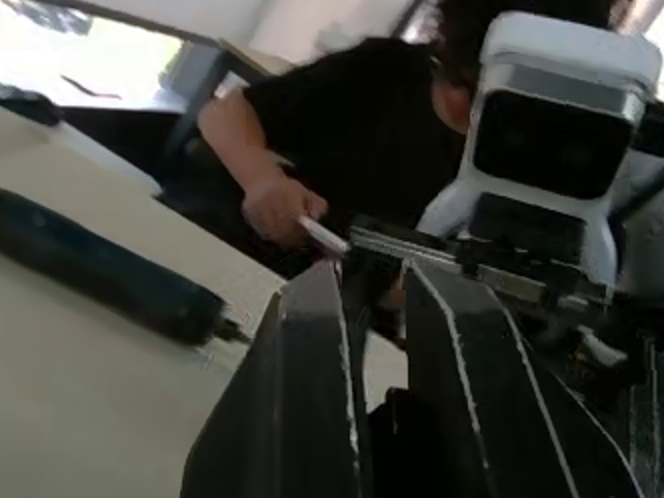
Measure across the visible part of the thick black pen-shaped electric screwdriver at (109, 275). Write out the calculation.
Physical size ≈ 3.6 cm
Endpoints: (98, 298), (123, 248)
Size in pixels = √((123 - 98)² + (298 - 248)²) = 56 px
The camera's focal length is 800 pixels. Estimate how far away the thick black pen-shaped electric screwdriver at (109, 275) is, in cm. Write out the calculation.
Distance from the camera = focal length × physical size / size in pixels = 800 × 3.6 / 56 = 51.4 cm
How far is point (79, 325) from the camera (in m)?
0.477
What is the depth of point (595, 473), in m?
0.064
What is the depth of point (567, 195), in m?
0.233
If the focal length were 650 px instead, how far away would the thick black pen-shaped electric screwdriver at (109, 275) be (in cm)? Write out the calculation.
Distance from the camera = focal length × physical size / size in pixels = 650 × 3.6 / 56 = 41.8 cm
